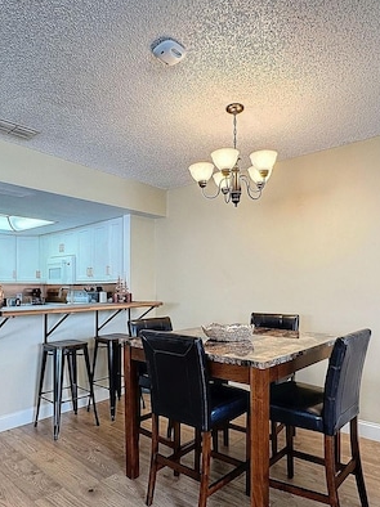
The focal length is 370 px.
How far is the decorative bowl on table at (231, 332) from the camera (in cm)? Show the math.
Edges: (202, 331), (253, 332)
Physical size ≈ 31.4 cm
Apparent size = sqrt((253 - 202)^2 + (332 - 331)^2) = 51 px
Distance from the camera = focal length * physical size / apparent size = 370 * 31.4 / 51 = 227.8 cm
